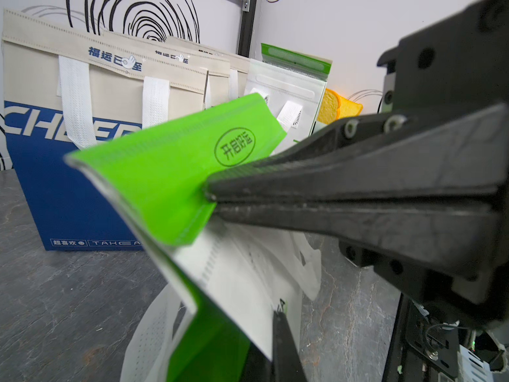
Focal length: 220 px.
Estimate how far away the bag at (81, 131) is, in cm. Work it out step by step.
Physical span ≈ 26.7 cm
Edge pixels: (47, 249), (108, 42)
Apparent span = √((108 - 47)² + (249 - 42)²) = 216 px
Depth = focal length × physical span / apparent span = 220 × 26.7 / 216 = 27.2 cm
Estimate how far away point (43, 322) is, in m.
0.24
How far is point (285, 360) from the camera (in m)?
0.07
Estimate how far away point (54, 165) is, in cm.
24.9
